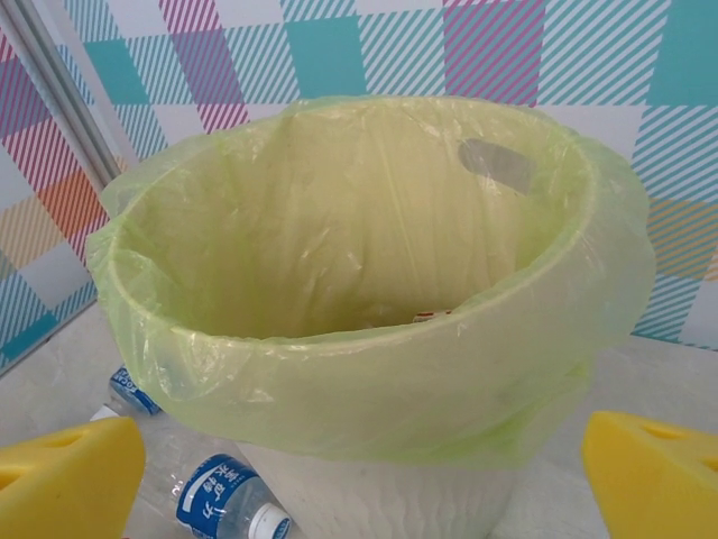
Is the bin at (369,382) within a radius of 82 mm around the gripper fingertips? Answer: yes
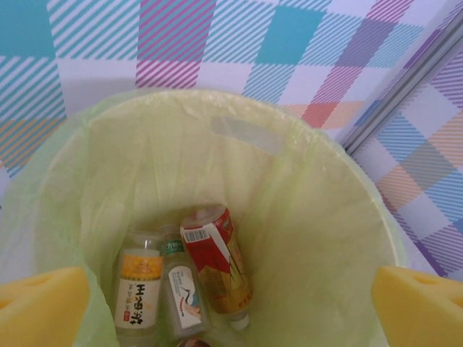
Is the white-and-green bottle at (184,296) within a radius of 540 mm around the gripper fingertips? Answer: yes
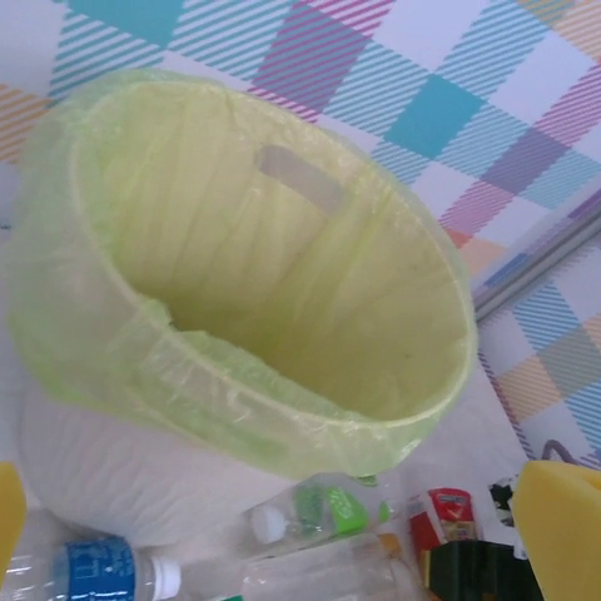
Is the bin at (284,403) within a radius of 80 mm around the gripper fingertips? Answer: no
